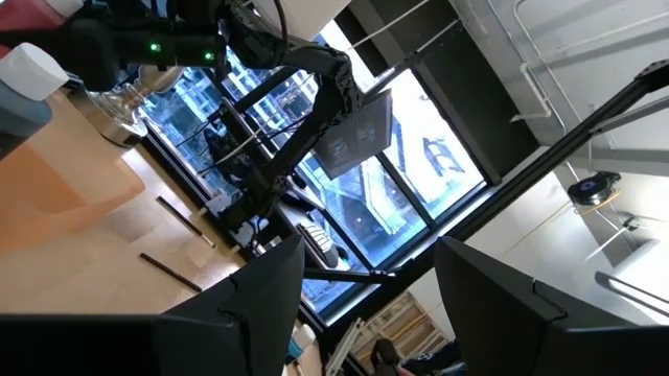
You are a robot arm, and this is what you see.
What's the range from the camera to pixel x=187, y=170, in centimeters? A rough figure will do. 78
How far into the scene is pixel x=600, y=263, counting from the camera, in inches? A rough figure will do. 135
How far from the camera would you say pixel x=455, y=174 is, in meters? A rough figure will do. 3.63
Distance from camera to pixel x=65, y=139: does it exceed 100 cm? No
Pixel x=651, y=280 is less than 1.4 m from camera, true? No
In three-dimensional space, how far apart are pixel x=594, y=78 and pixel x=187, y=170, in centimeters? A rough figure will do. 321
